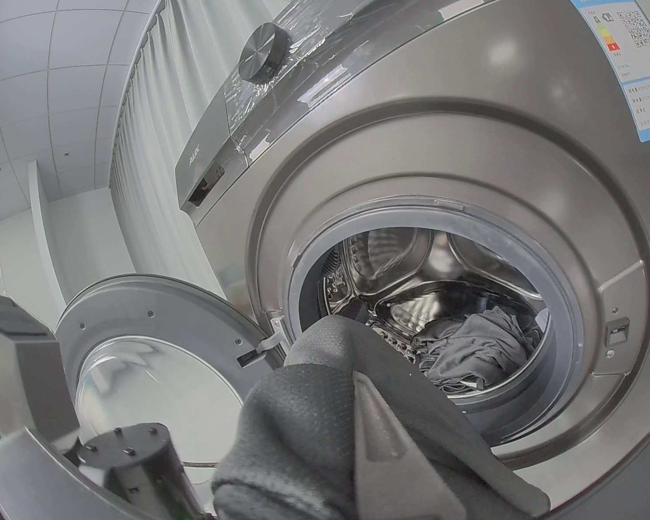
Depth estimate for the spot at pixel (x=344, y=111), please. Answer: Maybe 15.4 centimeters.
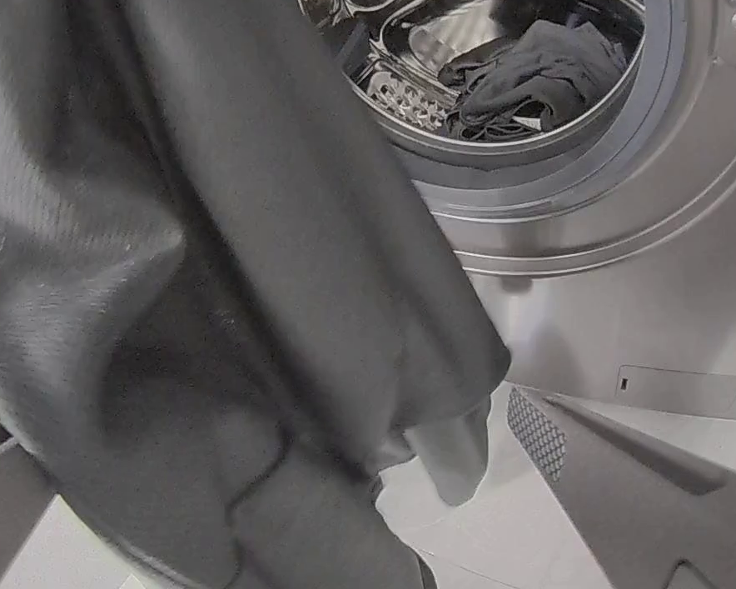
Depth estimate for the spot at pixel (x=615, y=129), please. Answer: Maybe 24.8 centimeters.
